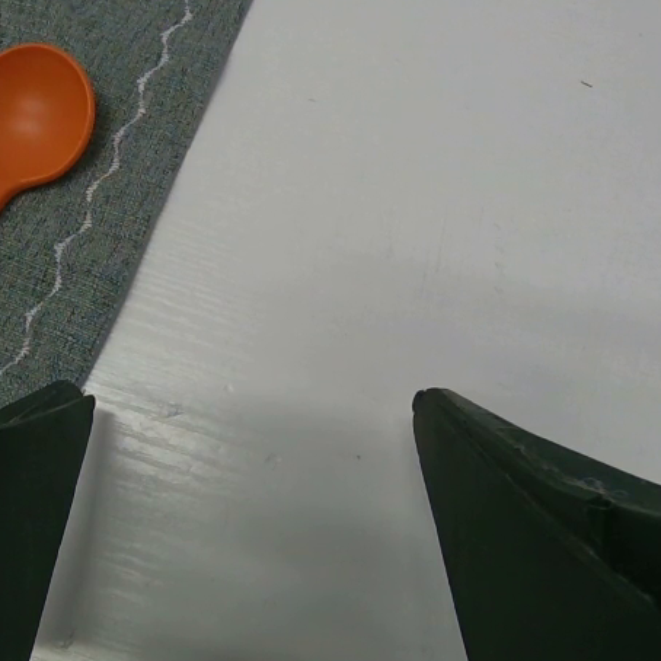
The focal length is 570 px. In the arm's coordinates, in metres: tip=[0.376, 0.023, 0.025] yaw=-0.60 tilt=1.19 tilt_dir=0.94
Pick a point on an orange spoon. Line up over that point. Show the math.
Orange spoon: pixel (16, 146)
Going straight down, the gripper lands at: (244, 414)
Offset right in the image ≈ -0.075 m
Offset up in the image ≈ 0.083 m
Image right, in the arm's axes = (cos(yaw), sin(yaw)) = (cos(-0.60), sin(-0.60)) = (0.825, -0.565)
Image up, in the arm's axes = (-sin(yaw), cos(yaw)) = (0.565, 0.825)
Move = offset right × image right + offset up × image up = -0.075 × (0.825, -0.565) + 0.083 × (0.565, 0.825) = (-0.015, 0.111) m
Target = tip + move = (0.376, 0.023) + (-0.015, 0.111) = (0.361, 0.134) m
Distance to move = √((-0.015)² + 0.111²) = 0.112 m
Lined up to begin with (within 0.02 m)? 0.112 ≥ 0.02, so no
